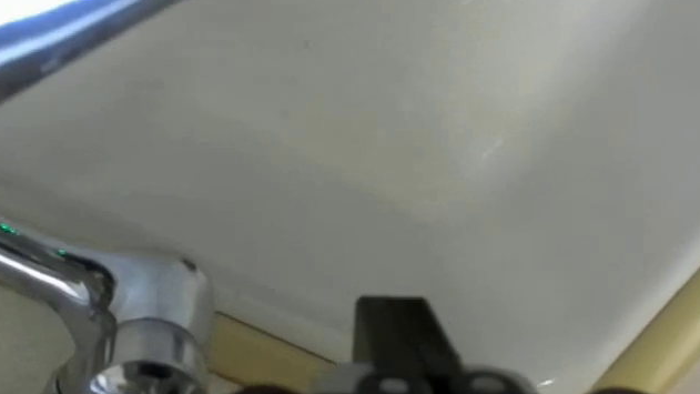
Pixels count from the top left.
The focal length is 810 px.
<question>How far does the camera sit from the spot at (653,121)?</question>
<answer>Approx. 0.482 metres</answer>
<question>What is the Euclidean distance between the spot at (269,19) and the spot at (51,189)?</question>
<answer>Approx. 0.184 metres</answer>
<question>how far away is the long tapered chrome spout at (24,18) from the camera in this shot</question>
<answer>Approx. 0.118 metres</answer>
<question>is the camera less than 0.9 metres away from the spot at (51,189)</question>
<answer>Yep</answer>
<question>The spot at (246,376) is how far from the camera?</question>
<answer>Approx. 0.387 metres</answer>
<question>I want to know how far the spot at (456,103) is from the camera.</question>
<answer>Approx. 0.537 metres</answer>
